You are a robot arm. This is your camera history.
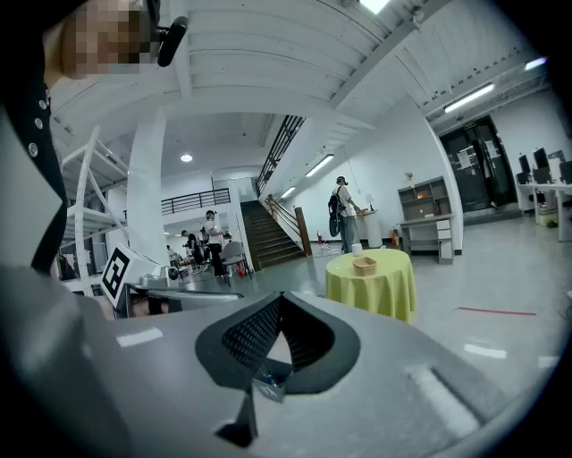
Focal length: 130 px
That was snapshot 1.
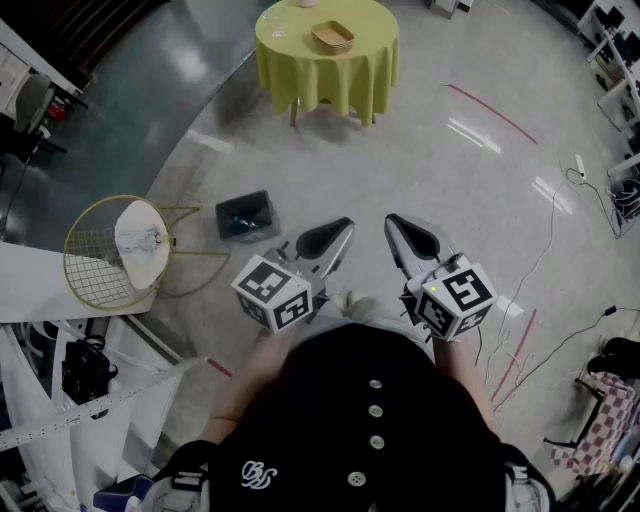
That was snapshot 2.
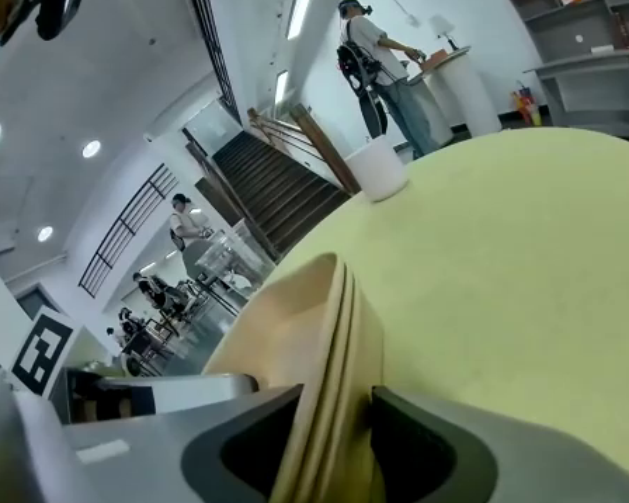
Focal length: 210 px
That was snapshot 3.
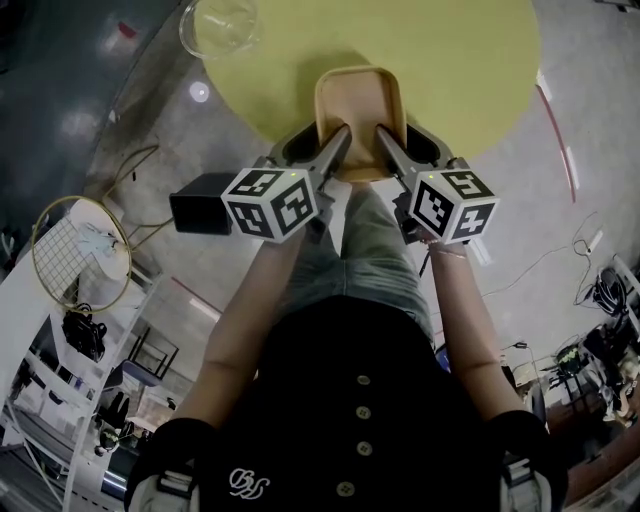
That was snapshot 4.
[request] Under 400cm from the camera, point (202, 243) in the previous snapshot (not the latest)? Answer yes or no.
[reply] yes
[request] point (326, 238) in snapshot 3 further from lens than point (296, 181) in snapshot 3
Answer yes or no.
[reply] no
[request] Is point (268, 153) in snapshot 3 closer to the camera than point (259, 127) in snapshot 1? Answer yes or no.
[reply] yes
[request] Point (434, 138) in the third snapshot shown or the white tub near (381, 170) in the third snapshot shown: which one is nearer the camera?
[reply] the white tub near (381, 170) in the third snapshot shown
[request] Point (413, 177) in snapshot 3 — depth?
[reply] approx. 34cm
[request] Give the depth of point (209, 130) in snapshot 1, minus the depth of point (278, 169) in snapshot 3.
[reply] 83cm
